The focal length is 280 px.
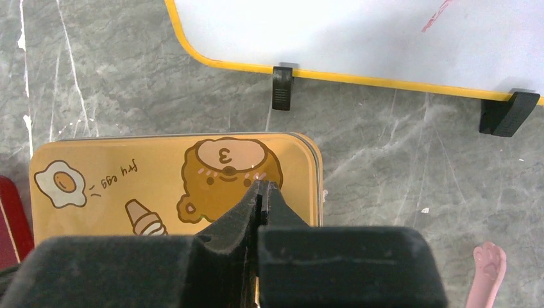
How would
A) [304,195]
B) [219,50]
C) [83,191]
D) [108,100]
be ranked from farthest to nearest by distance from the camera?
[108,100]
[219,50]
[83,191]
[304,195]

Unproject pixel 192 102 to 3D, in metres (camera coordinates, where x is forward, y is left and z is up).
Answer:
(0.233, 0.071, 0.042)

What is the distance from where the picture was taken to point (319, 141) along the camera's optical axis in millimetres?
218

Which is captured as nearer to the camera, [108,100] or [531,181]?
[531,181]

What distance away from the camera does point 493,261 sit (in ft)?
0.612

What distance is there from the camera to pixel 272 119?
0.223m

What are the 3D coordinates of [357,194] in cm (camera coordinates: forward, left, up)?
(21.3, -6.1, -3.2)

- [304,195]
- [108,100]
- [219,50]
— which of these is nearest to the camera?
[304,195]

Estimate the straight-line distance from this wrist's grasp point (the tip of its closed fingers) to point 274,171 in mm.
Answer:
10

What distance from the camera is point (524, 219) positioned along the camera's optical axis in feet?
0.647

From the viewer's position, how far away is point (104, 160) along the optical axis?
0.168 meters

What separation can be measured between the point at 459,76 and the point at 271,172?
0.436ft

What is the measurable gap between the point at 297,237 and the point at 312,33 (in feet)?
0.531

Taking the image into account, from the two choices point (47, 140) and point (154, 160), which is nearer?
point (154, 160)

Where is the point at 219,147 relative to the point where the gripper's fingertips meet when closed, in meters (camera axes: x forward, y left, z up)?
(0.007, 0.027, 0.022)

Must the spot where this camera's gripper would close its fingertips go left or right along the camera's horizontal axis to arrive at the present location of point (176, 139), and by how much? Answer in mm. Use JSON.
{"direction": "left", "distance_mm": 52}

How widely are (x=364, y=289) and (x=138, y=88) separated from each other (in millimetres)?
256

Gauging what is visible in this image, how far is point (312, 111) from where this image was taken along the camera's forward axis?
0.219 metres

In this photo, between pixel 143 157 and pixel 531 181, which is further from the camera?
pixel 531 181

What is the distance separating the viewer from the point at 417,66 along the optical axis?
6.85 inches

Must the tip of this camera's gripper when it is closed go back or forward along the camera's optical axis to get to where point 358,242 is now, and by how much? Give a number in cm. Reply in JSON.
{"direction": "back", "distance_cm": 11.6}

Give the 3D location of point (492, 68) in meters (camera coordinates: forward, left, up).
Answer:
(0.165, -0.129, 0.051)

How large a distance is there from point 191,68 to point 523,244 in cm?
28.6

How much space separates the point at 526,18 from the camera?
0.142m

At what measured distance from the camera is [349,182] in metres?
0.214

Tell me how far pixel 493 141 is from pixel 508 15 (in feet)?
0.309

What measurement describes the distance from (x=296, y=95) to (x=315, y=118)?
2.4 cm
